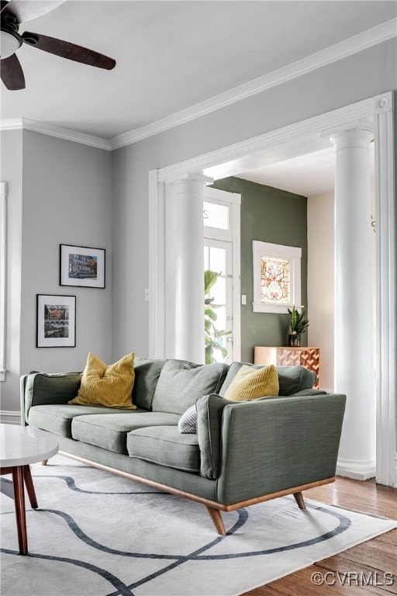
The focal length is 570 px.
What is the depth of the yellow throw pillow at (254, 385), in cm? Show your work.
Edge pixels: (225, 392), (278, 390)
Actual size ~ 29.8 cm
Size in pixels = sqrt((278 - 225)**2 + (392 - 390)**2) = 53 px
Depth = focal length * actual size / size in pixels = 570 * 29.8 / 53 = 320.5 cm
